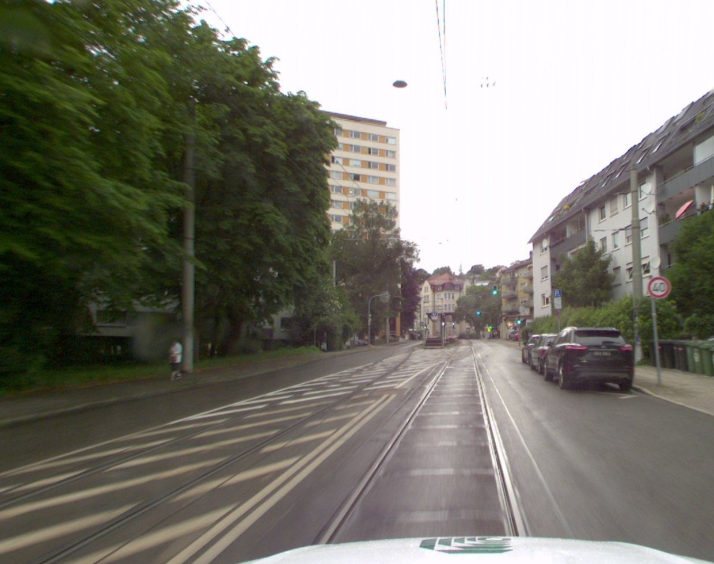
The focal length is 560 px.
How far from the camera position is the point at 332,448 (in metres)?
7.68

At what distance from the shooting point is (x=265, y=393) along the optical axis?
1575 cm

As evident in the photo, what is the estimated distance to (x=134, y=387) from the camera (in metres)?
19.2

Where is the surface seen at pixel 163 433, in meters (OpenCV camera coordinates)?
(-3.08, 2.50, 9.79)

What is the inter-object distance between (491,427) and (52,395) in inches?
521

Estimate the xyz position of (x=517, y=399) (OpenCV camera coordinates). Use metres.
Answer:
(3.70, 2.63, 12.13)

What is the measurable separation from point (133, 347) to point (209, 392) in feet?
98.8

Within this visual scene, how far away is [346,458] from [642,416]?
5914 mm

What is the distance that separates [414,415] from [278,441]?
301 centimetres

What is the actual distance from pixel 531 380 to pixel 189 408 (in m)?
9.78

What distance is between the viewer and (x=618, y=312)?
22605 millimetres

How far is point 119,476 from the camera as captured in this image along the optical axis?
681 centimetres

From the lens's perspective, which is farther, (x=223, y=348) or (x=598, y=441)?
(x=223, y=348)

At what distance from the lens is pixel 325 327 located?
168ft

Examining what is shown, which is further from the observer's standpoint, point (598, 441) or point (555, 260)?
point (555, 260)

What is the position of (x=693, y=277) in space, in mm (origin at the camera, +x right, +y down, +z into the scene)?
(14266, -274, 21553)

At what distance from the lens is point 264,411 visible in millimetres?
11928

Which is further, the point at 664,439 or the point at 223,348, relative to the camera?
the point at 223,348

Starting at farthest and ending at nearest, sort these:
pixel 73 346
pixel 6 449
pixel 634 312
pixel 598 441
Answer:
pixel 73 346, pixel 634 312, pixel 6 449, pixel 598 441

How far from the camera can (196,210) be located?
3000 cm

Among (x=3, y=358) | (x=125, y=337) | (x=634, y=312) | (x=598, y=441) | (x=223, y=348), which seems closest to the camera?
(x=598, y=441)

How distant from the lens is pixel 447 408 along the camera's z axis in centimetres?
1084

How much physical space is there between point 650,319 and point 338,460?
18.1 metres
